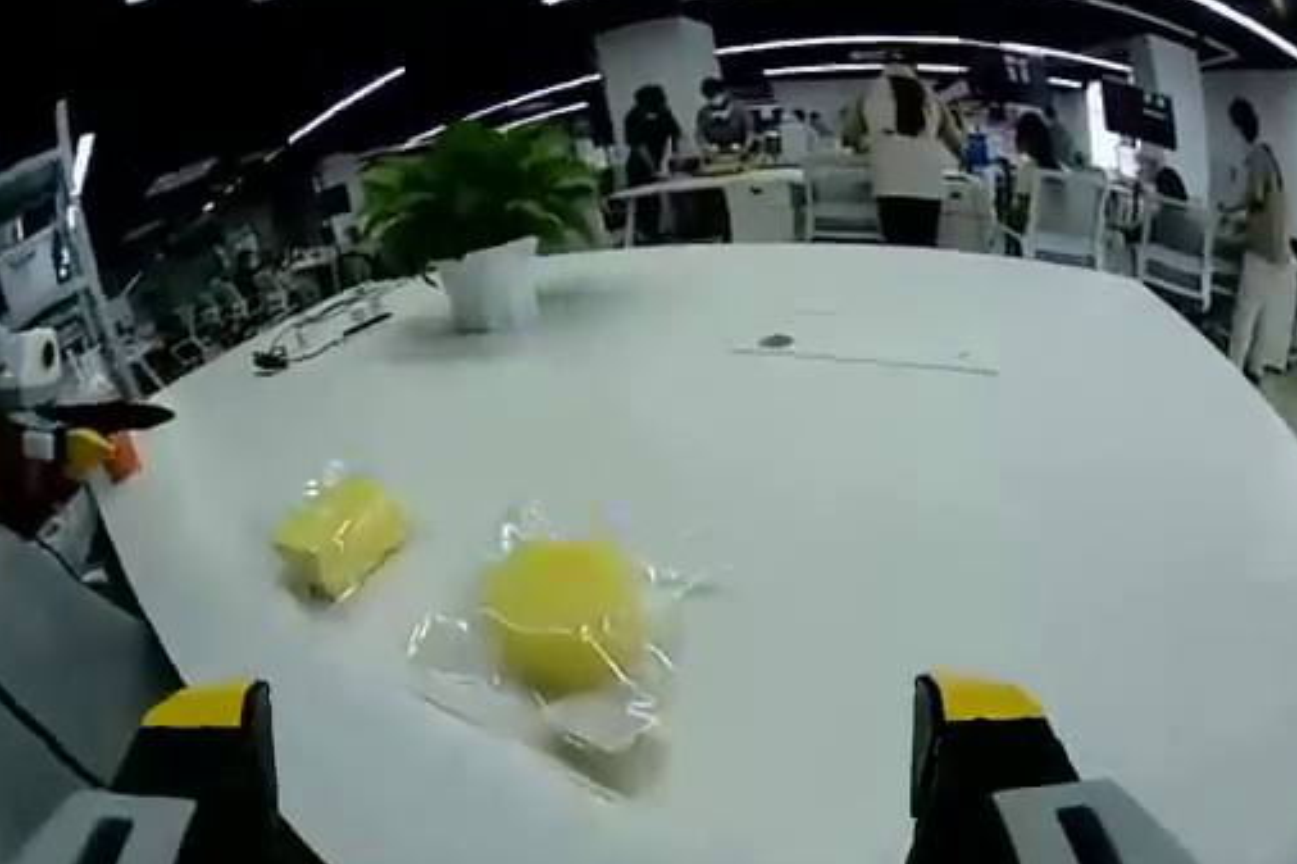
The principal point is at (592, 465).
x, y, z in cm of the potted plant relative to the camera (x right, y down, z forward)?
(-17.6, -33.9, 69.6)

